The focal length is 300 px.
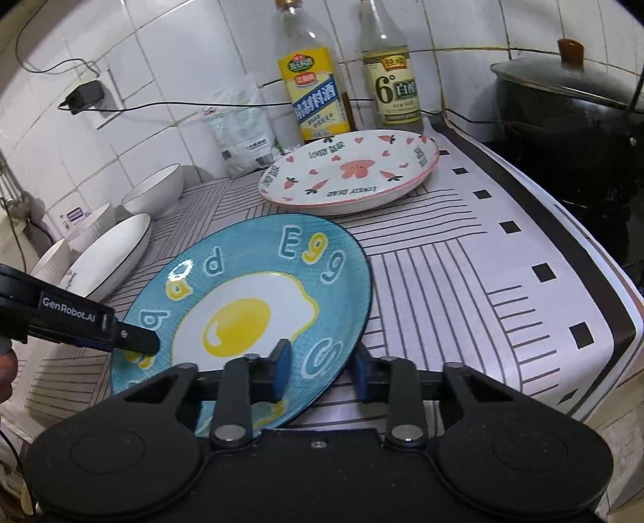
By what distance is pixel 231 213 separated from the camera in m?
0.340

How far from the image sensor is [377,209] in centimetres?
25.1

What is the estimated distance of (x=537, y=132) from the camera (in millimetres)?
231

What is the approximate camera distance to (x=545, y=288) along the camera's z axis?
0.147 metres

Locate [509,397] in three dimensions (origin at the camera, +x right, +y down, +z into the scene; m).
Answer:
(0.051, 0.033, 0.064)

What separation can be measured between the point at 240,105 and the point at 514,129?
35.6 cm

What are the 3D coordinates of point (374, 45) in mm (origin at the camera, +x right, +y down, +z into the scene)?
(65, -272, 276)

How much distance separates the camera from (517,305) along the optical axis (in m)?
0.146

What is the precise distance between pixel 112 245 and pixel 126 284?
11.6cm

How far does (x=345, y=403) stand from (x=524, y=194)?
0.234 m

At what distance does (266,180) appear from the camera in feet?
1.011

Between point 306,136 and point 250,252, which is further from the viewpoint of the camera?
point 306,136

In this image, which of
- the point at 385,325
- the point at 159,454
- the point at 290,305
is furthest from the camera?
the point at 290,305

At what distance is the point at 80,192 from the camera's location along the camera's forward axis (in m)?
0.455

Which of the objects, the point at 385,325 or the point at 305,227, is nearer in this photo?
the point at 385,325

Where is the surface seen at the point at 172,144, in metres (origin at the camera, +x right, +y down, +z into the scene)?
(-0.242, -0.215, 0.422)

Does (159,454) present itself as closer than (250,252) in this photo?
Yes

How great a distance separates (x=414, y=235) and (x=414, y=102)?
0.716ft

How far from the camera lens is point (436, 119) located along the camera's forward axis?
38.8 centimetres

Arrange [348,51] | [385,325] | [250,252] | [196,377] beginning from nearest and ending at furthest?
[196,377] < [385,325] < [250,252] < [348,51]

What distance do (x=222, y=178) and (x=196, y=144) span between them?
0.246 ft

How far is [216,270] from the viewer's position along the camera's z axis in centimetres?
24.1

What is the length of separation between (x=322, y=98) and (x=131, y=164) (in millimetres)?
357
